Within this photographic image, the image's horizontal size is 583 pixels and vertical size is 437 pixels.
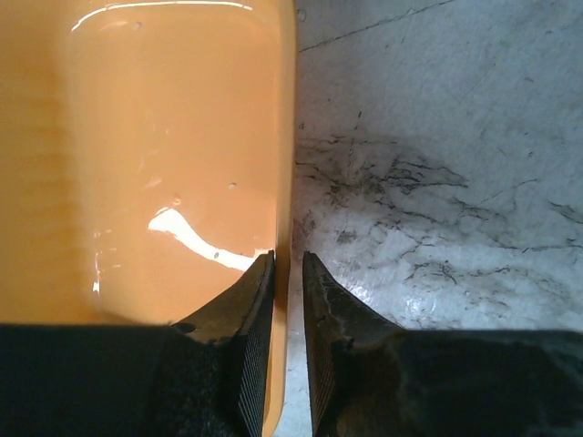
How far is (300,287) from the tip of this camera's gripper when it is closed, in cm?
7.1

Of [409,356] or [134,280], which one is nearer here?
[409,356]

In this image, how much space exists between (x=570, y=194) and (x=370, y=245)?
10.0 centimetres

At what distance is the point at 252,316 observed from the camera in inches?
3.28

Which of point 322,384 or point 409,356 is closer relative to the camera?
point 409,356

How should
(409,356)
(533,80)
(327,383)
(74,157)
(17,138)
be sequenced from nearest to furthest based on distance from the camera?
(409,356)
(327,383)
(533,80)
(17,138)
(74,157)

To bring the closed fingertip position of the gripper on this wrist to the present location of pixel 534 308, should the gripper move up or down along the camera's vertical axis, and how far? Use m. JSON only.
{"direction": "down", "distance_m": 0.029}

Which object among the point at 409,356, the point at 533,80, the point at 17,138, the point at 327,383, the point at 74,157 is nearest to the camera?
the point at 409,356

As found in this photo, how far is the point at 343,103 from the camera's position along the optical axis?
0.184 meters

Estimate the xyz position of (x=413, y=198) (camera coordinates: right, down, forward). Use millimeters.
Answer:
(63, -12, 189)

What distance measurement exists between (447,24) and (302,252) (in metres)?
0.137

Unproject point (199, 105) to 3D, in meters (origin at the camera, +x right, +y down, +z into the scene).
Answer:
(-0.051, -0.063, 0.194)

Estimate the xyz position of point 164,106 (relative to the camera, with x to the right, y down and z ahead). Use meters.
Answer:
(-0.072, -0.064, 0.199)

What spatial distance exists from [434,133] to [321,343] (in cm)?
14.2

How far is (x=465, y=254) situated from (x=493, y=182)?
40mm

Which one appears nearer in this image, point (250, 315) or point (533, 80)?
point (250, 315)

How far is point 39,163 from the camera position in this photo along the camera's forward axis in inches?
7.92

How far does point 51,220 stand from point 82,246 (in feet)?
0.085

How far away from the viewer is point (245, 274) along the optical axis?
0.116 meters

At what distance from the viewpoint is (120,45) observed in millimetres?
195

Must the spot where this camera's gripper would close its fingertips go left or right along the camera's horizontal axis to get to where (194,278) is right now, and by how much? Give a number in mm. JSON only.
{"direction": "left", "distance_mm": 57}

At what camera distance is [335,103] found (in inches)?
7.28

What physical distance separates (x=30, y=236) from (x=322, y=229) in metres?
0.166

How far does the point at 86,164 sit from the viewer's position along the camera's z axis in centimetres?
21.8

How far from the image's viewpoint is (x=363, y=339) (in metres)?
0.067

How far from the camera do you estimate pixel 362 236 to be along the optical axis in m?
0.200

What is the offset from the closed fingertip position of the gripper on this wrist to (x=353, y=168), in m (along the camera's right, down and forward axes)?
(0.038, -0.046, 0.043)
